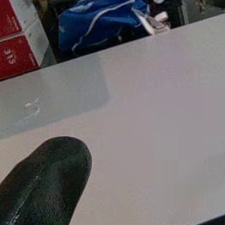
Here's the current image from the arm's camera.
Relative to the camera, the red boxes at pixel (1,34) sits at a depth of 88.3 centimeters.
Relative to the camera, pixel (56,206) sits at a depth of 7.9 centimeters.
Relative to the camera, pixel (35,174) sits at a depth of 7.5 centimeters.
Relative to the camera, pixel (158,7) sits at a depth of 112.7 centimeters.
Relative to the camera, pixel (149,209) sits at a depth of 28.2 centimeters.
